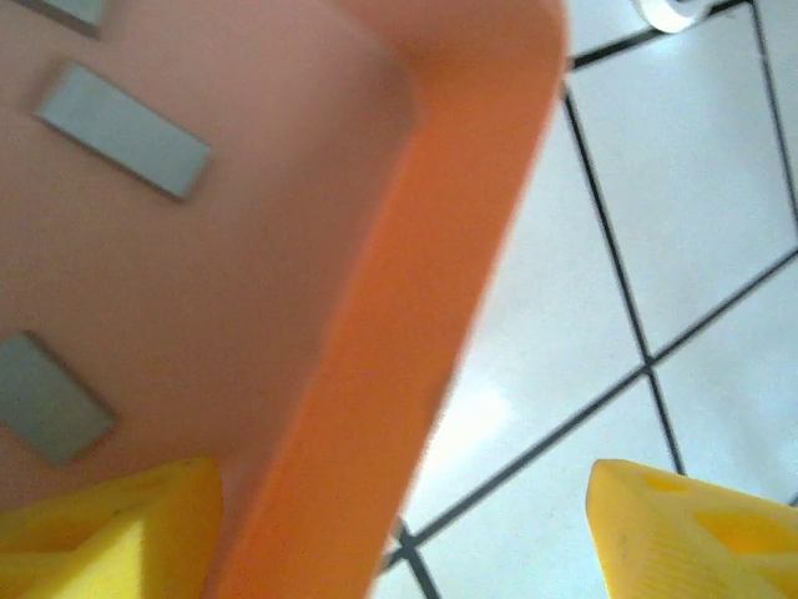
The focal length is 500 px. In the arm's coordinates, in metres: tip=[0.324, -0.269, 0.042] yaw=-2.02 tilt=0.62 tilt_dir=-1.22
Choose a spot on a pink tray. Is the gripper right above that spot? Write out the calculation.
Pink tray: pixel (424, 286)
Spot straight below the gripper: (347, 438)
Offset right in the image ≈ 0.006 m
Offset up in the image ≈ 0.037 m
Image right, in the arm's axes = (cos(yaw), sin(yaw)) = (cos(-2.02), sin(-2.02)) = (-0.434, -0.901)
Image up, in the arm's axes = (-sin(yaw), cos(yaw)) = (0.901, -0.434)
Move = offset right * image right + offset up * image up = 0.006 * (-0.434, -0.901) + 0.037 * (0.901, -0.434) = (0.031, -0.021) m
Target = tip + move = (0.324, -0.269) + (0.031, -0.021) = (0.355, -0.290) m
Distance to move = sqrt(0.031^2 + (-0.021)^2) = 0.037 m
Lined up (within 0.02 m)? 0.037 >= 0.02, so no
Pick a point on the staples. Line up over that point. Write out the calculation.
Staples: pixel (121, 132)
Spot straight below the gripper: (347, 438)
Offset right in the image ≈ -0.048 m
Offset up in the image ≈ 0.067 m
Image right, in the arm's axes = (cos(yaw), sin(yaw)) = (cos(-2.02), sin(-2.02)) = (-0.434, -0.901)
Image up, in the arm's axes = (-sin(yaw), cos(yaw)) = (0.901, -0.434)
Move = offset right * image right + offset up * image up = -0.048 * (-0.434, -0.901) + 0.067 * (0.901, -0.434) = (0.081, 0.014) m
Target = tip + move = (0.324, -0.269) + (0.081, 0.014) = (0.405, -0.255) m
Distance to move = sqrt(0.081^2 + 0.014^2) = 0.082 m
Lined up before moving (within 0.02 m)? 0.082 >= 0.02, so no
